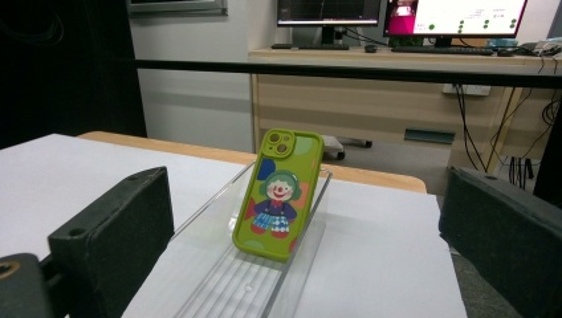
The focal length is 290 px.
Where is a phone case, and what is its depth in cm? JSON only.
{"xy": [280, 192], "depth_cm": 32.1}
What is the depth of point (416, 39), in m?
1.600
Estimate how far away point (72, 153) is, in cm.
56.8
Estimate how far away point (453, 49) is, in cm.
140.0
